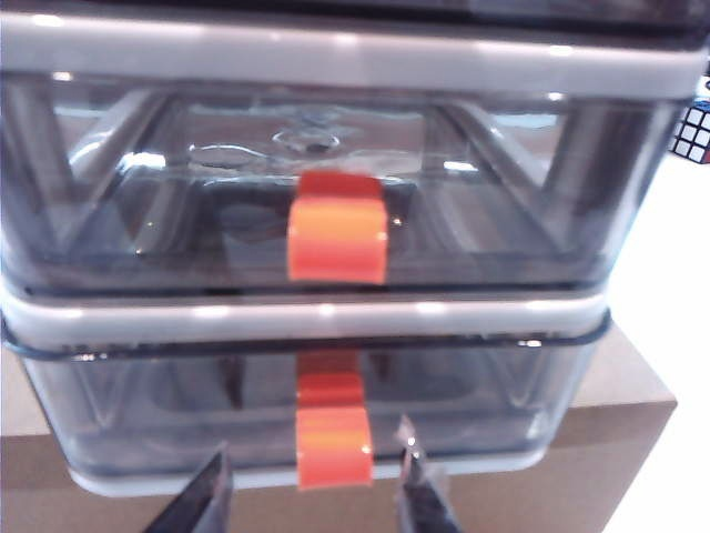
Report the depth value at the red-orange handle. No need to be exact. 4 inches
